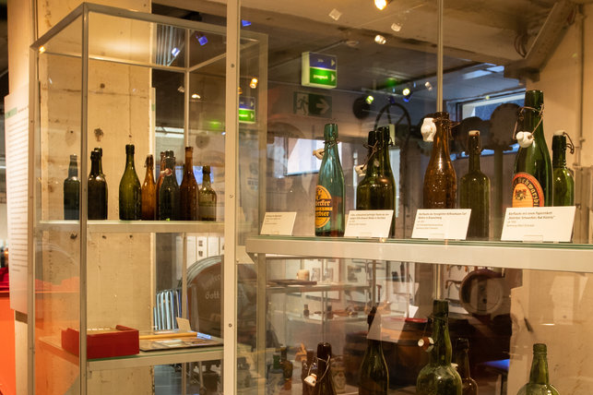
* **the white information card at (539, 224) estimated length (m):** 0.10
* **the small card on shelf at (441, 224) longest dimension (m):** 0.09
* **length (the red display box) (m):** 0.21
* **farther object (the white information card at (539, 224) | the red display box):** red display box
